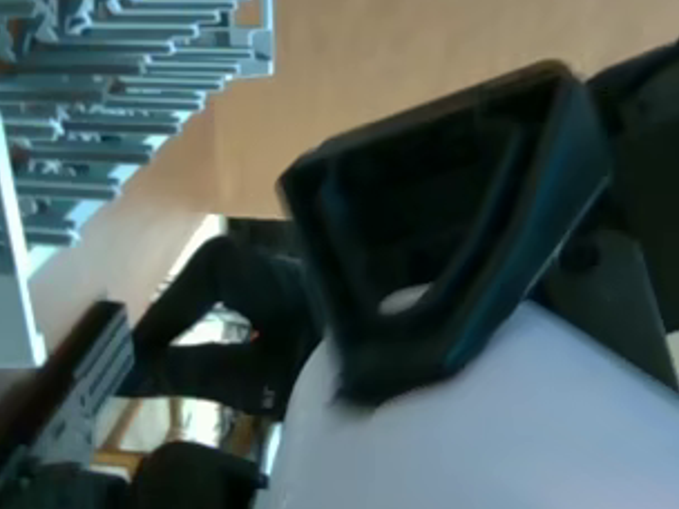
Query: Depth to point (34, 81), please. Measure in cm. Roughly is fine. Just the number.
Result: 40
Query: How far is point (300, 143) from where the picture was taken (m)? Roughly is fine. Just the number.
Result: 0.89
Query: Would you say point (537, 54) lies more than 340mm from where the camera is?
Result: Yes.
